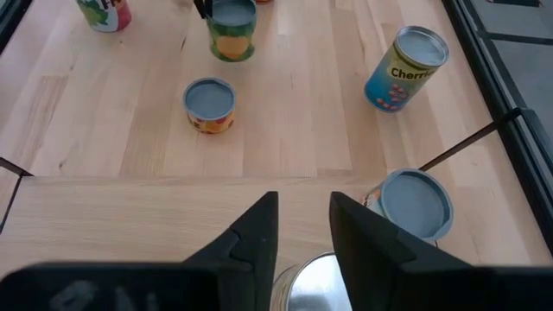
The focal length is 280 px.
[request] 41 mm wide hole, the blue-lidded can @ column 417, row 53 pass or not
[reply] no
